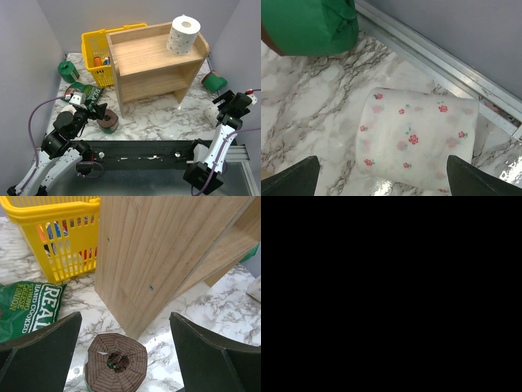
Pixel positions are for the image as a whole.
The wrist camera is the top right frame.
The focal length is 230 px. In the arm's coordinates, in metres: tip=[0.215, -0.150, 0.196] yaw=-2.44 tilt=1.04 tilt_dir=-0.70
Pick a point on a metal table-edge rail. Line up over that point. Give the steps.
Metal table-edge rail: pixel (447, 67)
Where the gripper would land: (405, 162)
Error right in the image ~ 0.043 m
Error up in the image ~ 0.141 m
Image right, in the arm's axes = (cos(yaw), sin(yaw)) = (cos(-2.44), sin(-2.44)) = (-0.764, -0.645)
Image up, in the arm's axes = (-sin(yaw), cos(yaw)) = (0.645, -0.764)
Move = error right * image right + error up * image up = 0.043 * (-0.764, -0.645) + 0.141 * (0.645, -0.764) = (0.058, -0.135) m
Target = tip + move = (0.215, -0.150) + (0.058, -0.135) = (0.273, -0.285) m
Distance to move = sqrt(0.058**2 + (-0.135)**2) = 0.147 m
Already lined up (within 0.02 m)? 0.147 >= 0.02, so no
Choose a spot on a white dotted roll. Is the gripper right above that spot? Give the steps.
White dotted roll: pixel (415, 139)
Where the gripper would land: (405, 162)
Error right in the image ~ 0.012 m
Error up in the image ~ 0.022 m
Image right, in the arm's axes = (cos(yaw), sin(yaw)) = (cos(-2.44), sin(-2.44)) = (-0.764, -0.645)
Image up, in the arm's axes = (-sin(yaw), cos(yaw)) = (0.645, -0.764)
Move = error right * image right + error up * image up = 0.012 * (-0.764, -0.645) + 0.022 * (0.645, -0.764) = (0.005, -0.025) m
Target = tip + move = (0.215, -0.150) + (0.005, -0.025) = (0.220, -0.175) m
Distance to move = sqrt(0.005**2 + (-0.025)**2) = 0.025 m
Lined up (within 0.02 m)? 0.025 >= 0.02, so no
